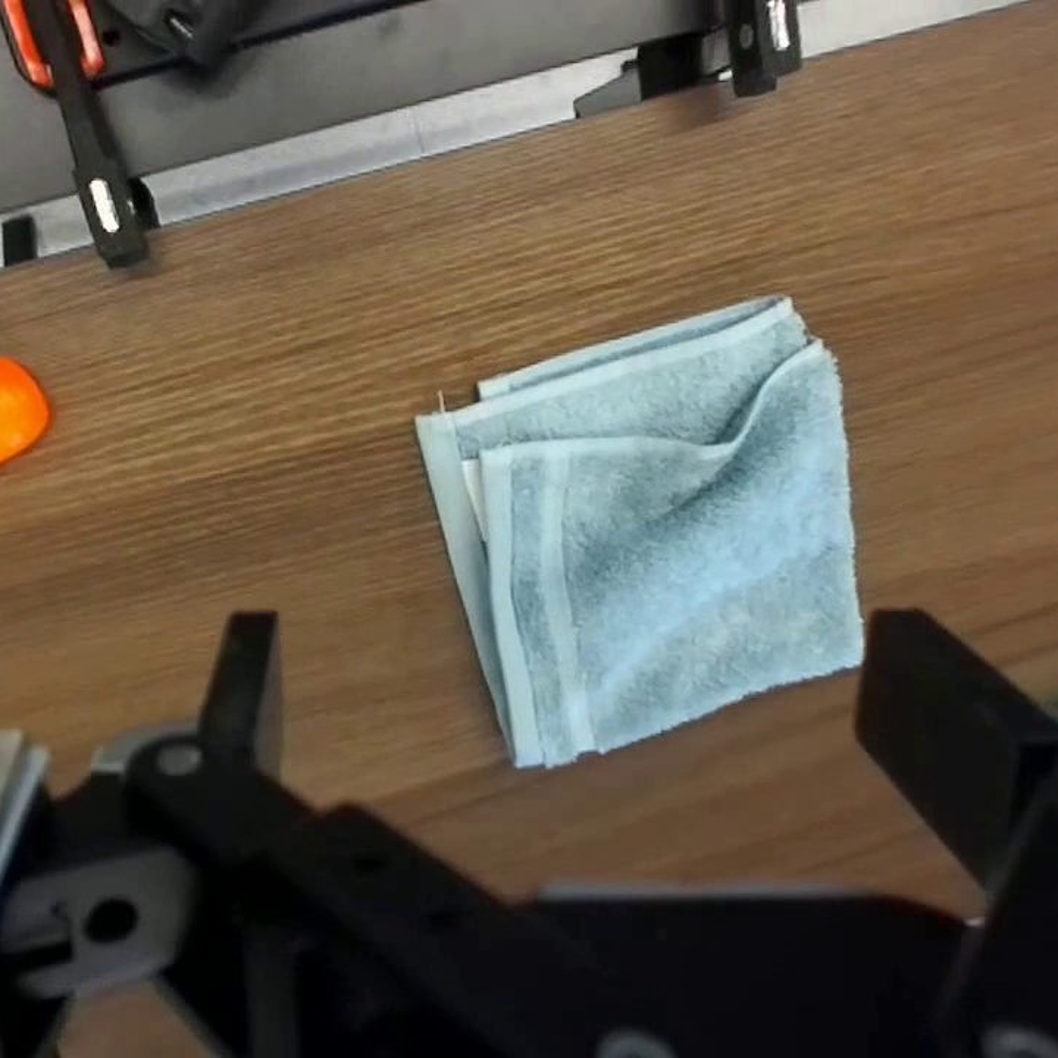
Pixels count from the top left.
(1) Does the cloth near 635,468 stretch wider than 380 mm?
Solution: No
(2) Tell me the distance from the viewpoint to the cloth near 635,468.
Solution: The cloth near 635,468 sits about 50.0 cm away.
